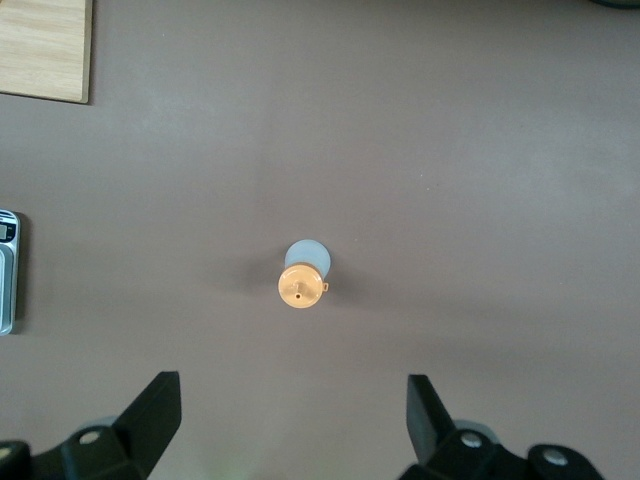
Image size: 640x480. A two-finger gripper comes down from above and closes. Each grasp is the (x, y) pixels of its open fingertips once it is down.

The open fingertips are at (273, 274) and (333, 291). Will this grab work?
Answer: Yes

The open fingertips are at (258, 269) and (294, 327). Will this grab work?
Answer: No

